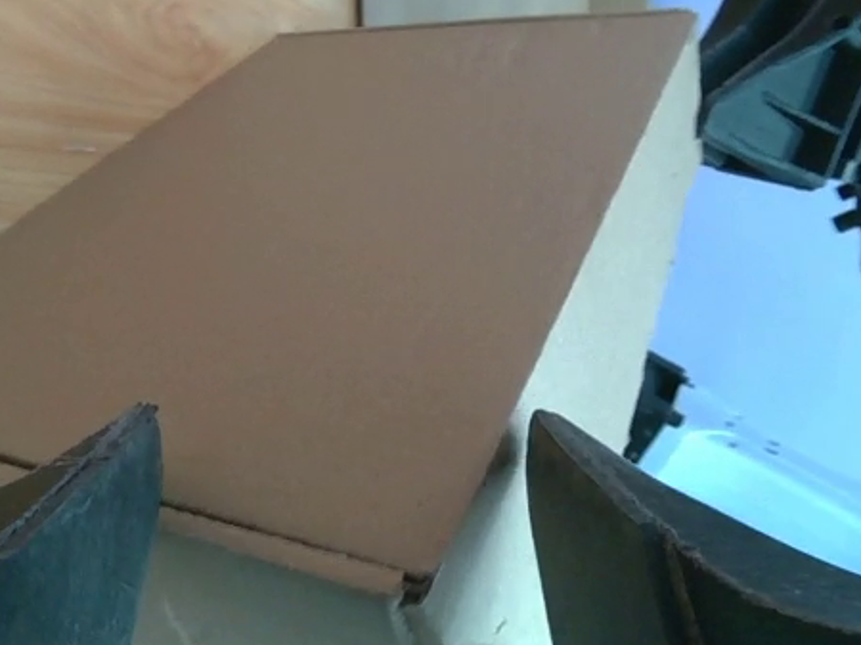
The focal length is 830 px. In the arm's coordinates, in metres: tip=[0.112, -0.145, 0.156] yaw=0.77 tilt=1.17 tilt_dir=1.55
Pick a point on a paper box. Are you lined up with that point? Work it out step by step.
Paper box: pixel (328, 303)
Going straight down, the gripper lands at: (339, 406)
Error right in the picture: about 0.033 m
Error up in the picture: about 0.011 m
Picture right, in the arm's axes = (cos(yaw), sin(yaw)) = (cos(0.77), sin(0.77)) = (0.718, 0.696)
Picture up, in the arm's axes = (-sin(yaw), cos(yaw)) = (-0.696, 0.718)
Move = error right * picture right + error up * picture up = 0.033 * (0.718, 0.696) + 0.011 * (-0.696, 0.718) = (0.016, 0.031) m
Goal = tip + move = (0.112, -0.145) + (0.016, 0.031) = (0.128, -0.114) m
Distance to move = sqrt(0.016^2 + 0.031^2) = 0.035 m
Lined up (within 0.02 m)? 0.035 >= 0.02, so no
